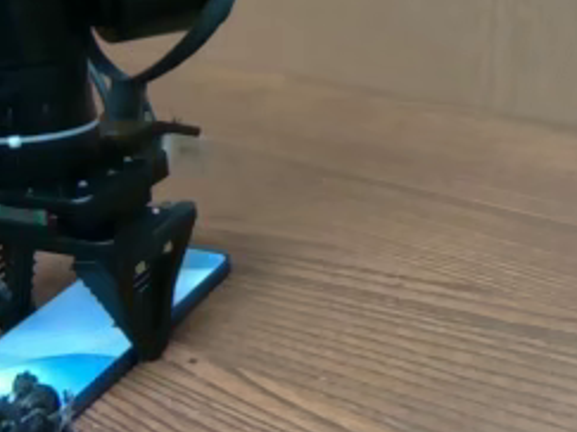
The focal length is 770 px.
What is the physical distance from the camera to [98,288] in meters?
0.406

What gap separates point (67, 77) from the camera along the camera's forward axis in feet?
1.253

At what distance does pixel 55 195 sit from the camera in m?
0.389

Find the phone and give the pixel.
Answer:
(48, 352)

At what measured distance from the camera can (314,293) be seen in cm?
46.5

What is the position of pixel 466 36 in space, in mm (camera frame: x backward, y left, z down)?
(-660, -157, -159)

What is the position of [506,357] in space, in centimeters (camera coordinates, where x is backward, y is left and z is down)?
(-39.2, -11.3, 7.4)

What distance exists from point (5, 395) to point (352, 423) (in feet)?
0.535

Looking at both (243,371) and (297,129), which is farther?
(297,129)

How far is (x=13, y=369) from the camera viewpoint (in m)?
0.423

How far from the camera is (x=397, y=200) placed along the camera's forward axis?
1.816 ft

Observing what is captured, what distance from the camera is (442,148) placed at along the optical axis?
2.045 feet

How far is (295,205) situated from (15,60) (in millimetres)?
238

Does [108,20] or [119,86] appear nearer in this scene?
[108,20]

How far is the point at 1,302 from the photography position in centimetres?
44.8

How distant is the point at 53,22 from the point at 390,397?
233mm

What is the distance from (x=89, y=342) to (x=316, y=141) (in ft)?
0.942

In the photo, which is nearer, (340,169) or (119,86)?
(119,86)
